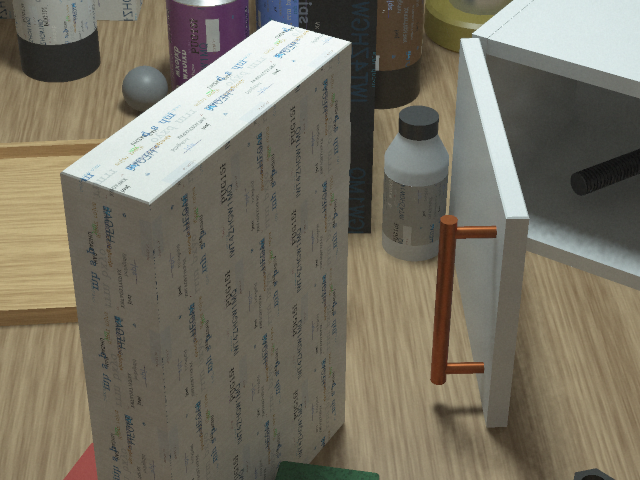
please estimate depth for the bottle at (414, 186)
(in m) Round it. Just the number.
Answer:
1.06
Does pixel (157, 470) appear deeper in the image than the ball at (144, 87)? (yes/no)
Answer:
no
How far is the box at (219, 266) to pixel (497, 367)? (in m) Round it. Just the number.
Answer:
0.26
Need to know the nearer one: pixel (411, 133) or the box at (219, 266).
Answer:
box at (219, 266)
